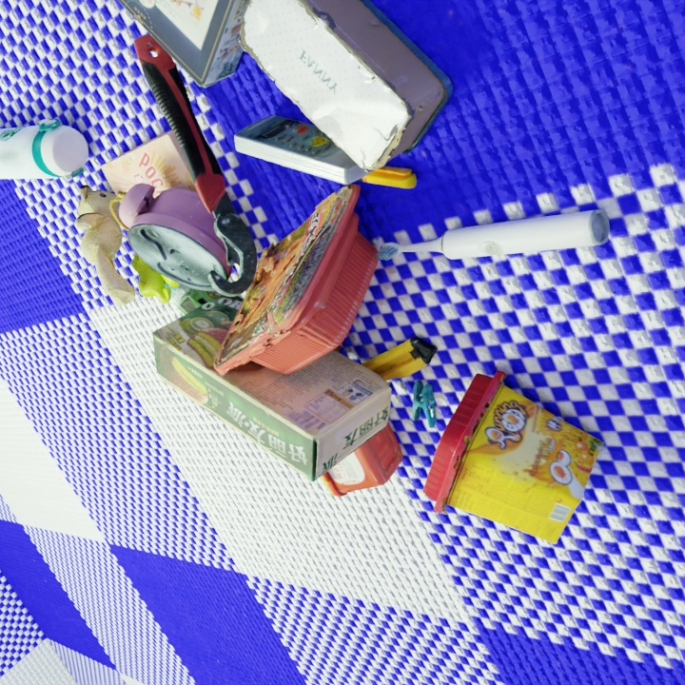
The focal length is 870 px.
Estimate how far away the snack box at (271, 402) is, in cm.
89.5
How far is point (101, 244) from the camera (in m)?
1.016
